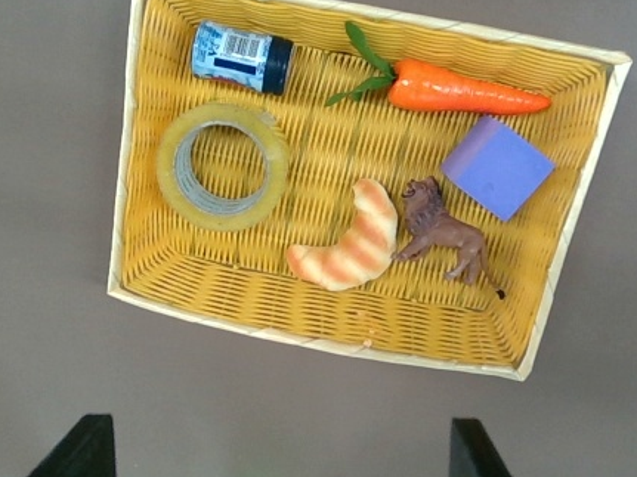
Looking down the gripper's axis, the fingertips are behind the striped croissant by 0.354 meters.
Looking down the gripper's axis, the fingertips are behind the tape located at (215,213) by 0.343 meters.
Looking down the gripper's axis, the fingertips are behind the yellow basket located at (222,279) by 0.382 meters.
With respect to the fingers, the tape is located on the left.
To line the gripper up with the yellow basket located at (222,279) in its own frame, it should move 0.084 meters left and 0.038 meters down.
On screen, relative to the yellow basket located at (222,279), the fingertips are lower.
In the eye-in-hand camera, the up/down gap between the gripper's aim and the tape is 0.030 meters up.
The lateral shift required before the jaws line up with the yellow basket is 0.084 meters left.
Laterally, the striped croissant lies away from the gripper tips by 0.027 meters right.
